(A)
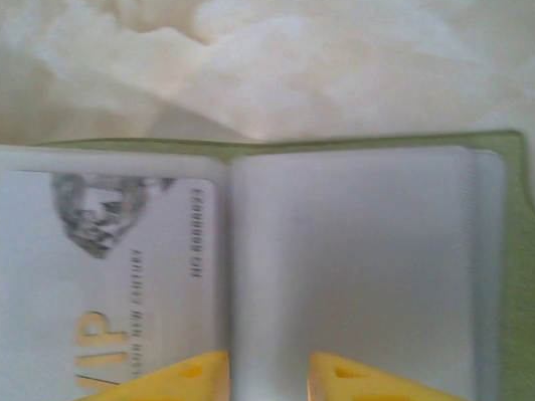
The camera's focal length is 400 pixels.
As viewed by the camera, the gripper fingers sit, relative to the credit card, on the right.
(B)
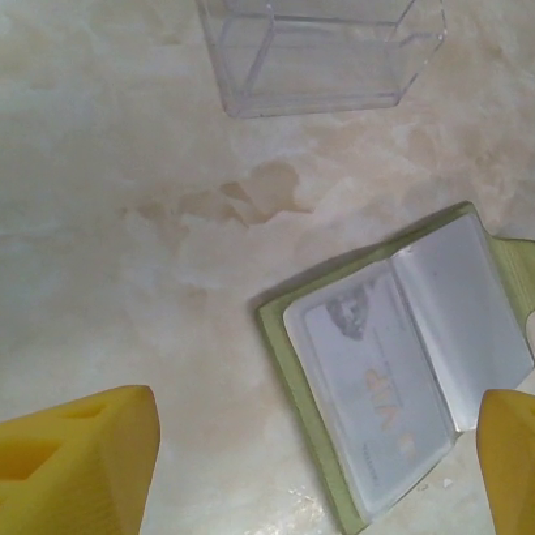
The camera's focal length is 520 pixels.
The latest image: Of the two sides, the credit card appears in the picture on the right.
